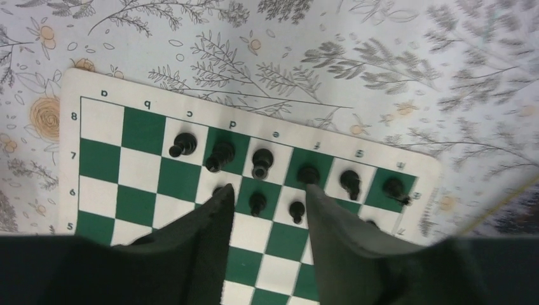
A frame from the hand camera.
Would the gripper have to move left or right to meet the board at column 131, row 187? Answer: left
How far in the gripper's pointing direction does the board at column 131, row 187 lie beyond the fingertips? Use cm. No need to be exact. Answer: approximately 6 centimeters
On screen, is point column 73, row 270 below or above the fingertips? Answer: below
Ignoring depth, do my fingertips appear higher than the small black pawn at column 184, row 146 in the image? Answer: no
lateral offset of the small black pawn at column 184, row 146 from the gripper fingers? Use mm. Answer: 70 millimeters left
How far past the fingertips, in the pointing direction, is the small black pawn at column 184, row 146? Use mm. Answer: approximately 67 millimeters
